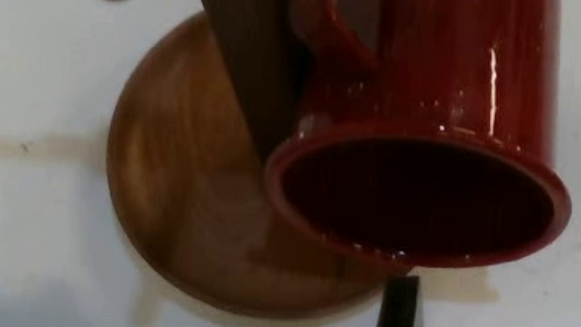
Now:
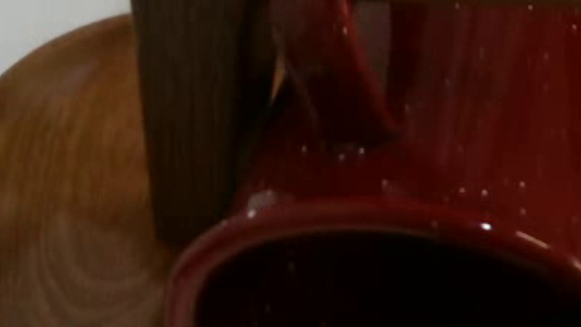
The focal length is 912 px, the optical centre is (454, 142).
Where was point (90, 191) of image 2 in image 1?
[210, 149]
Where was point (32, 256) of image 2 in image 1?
[189, 202]
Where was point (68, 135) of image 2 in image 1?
[181, 116]
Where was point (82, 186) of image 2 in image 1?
[204, 147]
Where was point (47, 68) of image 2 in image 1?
[149, 75]
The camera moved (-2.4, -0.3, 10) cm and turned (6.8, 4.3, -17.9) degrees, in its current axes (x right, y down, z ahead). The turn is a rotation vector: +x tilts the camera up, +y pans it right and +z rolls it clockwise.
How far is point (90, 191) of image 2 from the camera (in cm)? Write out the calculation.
Same point in image 1: (210, 149)
Lens distortion: small
Corrected for the turn = (210, 149) rotated by (-6.8, -4.3, 17.9) degrees = (128, 169)
Shift in x = 128 - 90 = 38 px
Pixels from centre = 128 - 454 = -326 px
Depth = (focal length × move right - pixels from centre × move ahead) / shift = (912 × (-2.4) - (-326) × 10) / 38 = (-2188.8 - (-3260)) / 38 = 1071.2 / 38 = 28.2 cm
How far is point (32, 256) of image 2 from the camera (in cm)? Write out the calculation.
Same point in image 1: (189, 202)
Lens distortion: small
Corrected for the turn = (189, 202) rotated by (-6.8, -4.3, 17.9) degrees = (88, 214)
Shift in x = 88 - 32 = 56 px
Pixels from centre = 88 - 454 = -366 px
Depth = (focal length × move right - pixels from centre × move ahead) / shift = (912 × (-2.4) - (-366) × 10) / 56 = (-2188.8 - (-3660)) / 56 = 1471.2 / 56 = 26.3 cm
